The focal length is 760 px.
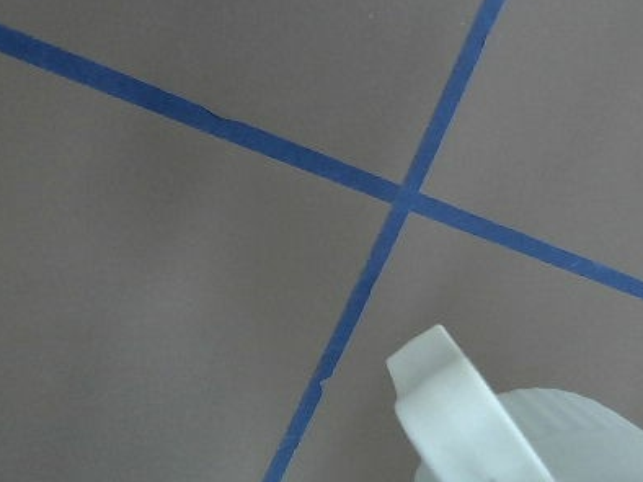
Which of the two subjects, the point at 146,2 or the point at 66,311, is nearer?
the point at 146,2

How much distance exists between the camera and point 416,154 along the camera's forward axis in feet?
1.16

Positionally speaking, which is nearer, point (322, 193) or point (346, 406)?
point (322, 193)

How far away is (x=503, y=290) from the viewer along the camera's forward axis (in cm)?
39.1

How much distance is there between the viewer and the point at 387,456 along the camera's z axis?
40.9 cm

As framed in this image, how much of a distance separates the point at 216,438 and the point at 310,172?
0.462 feet

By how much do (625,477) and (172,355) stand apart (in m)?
0.24

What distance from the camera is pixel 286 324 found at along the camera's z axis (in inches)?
14.43

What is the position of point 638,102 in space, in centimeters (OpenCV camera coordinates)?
(16.0, -7.0, 37.4)

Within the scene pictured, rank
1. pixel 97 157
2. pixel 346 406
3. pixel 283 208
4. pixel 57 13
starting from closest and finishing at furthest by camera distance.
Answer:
1. pixel 57 13
2. pixel 97 157
3. pixel 283 208
4. pixel 346 406

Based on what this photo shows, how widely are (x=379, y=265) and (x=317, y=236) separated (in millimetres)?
36

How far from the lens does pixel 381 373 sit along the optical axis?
39.0 centimetres

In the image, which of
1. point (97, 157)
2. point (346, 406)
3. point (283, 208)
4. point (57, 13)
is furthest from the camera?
point (346, 406)

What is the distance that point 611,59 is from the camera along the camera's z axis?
14.24 inches

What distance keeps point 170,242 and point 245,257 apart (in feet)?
0.11

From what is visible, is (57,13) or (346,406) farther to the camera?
(346,406)

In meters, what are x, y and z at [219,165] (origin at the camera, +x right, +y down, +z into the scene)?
(-0.044, -0.032, 0.332)

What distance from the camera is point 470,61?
0.34 meters

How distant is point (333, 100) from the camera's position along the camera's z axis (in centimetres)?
33.5

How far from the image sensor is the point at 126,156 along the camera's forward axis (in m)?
0.32

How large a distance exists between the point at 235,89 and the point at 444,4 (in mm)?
99

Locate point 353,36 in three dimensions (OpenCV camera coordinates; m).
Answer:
(0.014, -0.088, 0.328)

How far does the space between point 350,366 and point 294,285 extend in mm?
55
